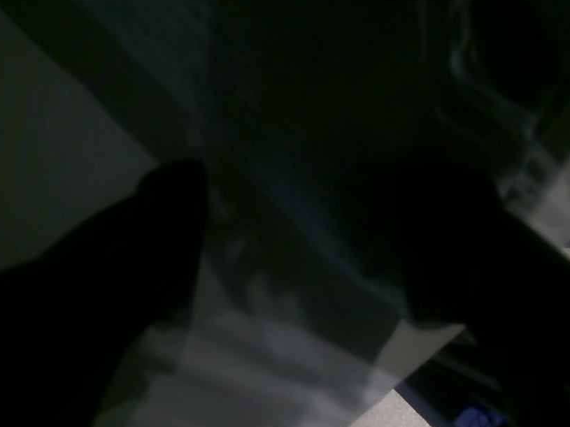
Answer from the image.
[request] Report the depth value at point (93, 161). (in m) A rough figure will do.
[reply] 0.11 m
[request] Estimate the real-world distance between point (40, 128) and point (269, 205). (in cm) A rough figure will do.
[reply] 7 cm
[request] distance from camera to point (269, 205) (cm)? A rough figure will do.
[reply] 12 cm
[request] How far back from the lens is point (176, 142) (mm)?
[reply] 117 mm
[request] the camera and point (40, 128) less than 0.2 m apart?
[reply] Yes
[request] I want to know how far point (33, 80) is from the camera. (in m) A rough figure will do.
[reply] 0.11 m
